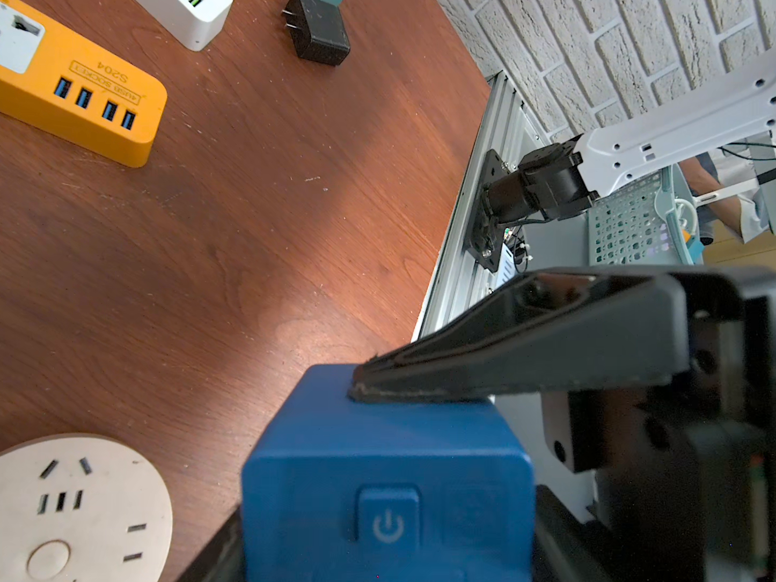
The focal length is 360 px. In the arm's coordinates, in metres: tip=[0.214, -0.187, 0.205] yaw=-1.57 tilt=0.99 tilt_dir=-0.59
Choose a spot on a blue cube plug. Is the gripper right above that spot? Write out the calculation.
Blue cube plug: at (387, 496)
Spot straight below the gripper: (392, 492)
Gap right in the image ≈ -0.020 m
Gap up in the image ≈ 0.005 m
Image right, in the arm's axes = (cos(yaw), sin(yaw)) = (cos(-1.57), sin(-1.57)) = (0.001, -1.000)
Image up, in the arm's axes = (-sin(yaw), cos(yaw)) = (1.000, 0.001)
Move = gap right · image right + gap up · image up = -0.020 · (0.001, -1.000) + 0.005 · (1.000, 0.001) = (0.005, 0.020) m
New position = tip + move = (0.214, -0.187) + (0.005, 0.020) = (0.219, -0.167) m
Length of the move = √(0.005² + 0.020²) = 0.021 m
Lined up (within 0.02 m)? 0.021 ≥ 0.02, so no
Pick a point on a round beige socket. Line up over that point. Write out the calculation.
Round beige socket: at (22, 525)
Spot straight below the gripper: (392, 492)
Gap right in the image ≈ -0.078 m
Gap up in the image ≈ -0.027 m
Image right, in the arm's axes = (cos(yaw), sin(yaw)) = (cos(-1.57), sin(-1.57)) = (0.001, -1.000)
Image up, in the arm's axes = (-sin(yaw), cos(yaw)) = (1.000, 0.001)
Move = gap right · image right + gap up · image up = -0.078 · (0.001, -1.000) + (-0.027) · (1.000, 0.001) = (-0.027, 0.078) m
New position = tip + move = (0.214, -0.187) + (-0.027, 0.078) = (0.187, -0.109) m
Length of the move = √((-0.027)² + 0.078²) = 0.083 m
Lined up already (within 0.02 m)? 0.083 ≥ 0.02, so no
